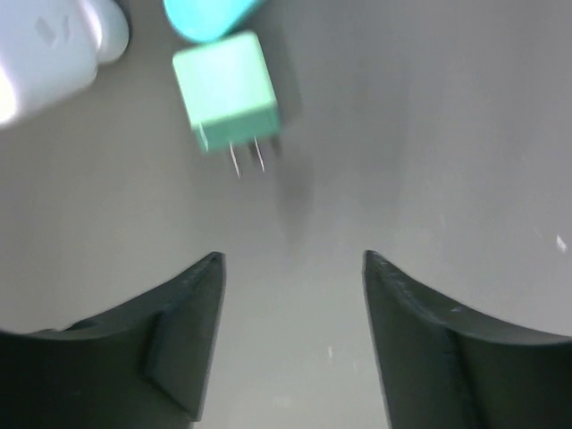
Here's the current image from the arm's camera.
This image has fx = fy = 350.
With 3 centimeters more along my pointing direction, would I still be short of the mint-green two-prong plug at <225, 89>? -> Yes.
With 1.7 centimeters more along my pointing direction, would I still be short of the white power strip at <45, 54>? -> Yes.
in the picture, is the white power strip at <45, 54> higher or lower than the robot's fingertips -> Higher.
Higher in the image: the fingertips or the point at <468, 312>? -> The fingertips.
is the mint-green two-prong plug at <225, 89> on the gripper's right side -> No.
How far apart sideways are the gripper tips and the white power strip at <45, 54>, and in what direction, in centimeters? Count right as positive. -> -8.2
